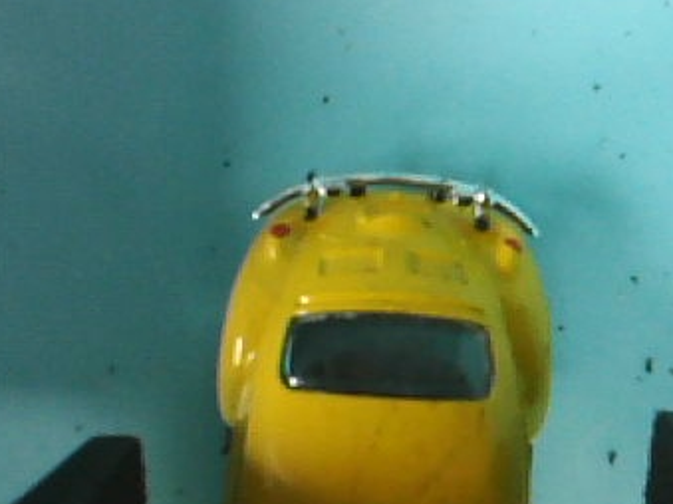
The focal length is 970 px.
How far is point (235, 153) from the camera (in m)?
0.16
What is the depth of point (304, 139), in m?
0.16
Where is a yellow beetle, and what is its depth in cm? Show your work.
Position in the image: (384, 364)
Opposite edges: (231, 460), (528, 479)
Apparent span = sqrt((528 - 231)**2 + (479 - 460)**2) = 298 px
Physical span ~ 3.8 cm
Distance from the camera = focal length * physical span / apparent span = 970 * 3.8 / 298 = 12.4 cm
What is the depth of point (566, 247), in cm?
16.1
